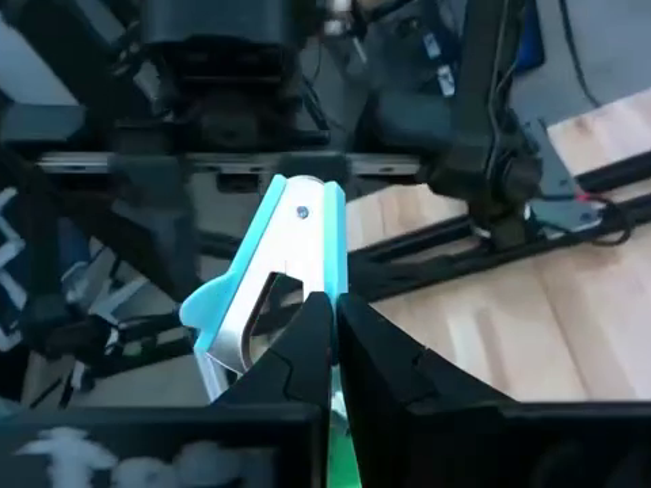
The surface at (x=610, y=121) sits 52.8 cm from the camera.
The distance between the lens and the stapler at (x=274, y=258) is 13.2 cm.
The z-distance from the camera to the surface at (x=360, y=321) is 8.7 cm.
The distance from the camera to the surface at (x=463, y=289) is 49.0 cm.
